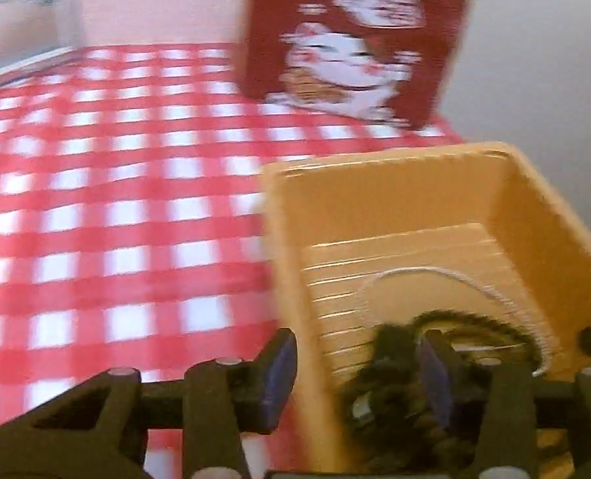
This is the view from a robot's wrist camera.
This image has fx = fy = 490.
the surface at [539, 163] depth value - 38.7 in
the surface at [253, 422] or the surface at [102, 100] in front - The surface at [253, 422]
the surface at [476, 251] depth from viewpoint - 14.9 in
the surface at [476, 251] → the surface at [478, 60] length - 21.4 in
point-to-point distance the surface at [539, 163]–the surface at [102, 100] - 35.2 in
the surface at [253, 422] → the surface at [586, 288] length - 10.9 in
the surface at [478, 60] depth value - 30.6 in
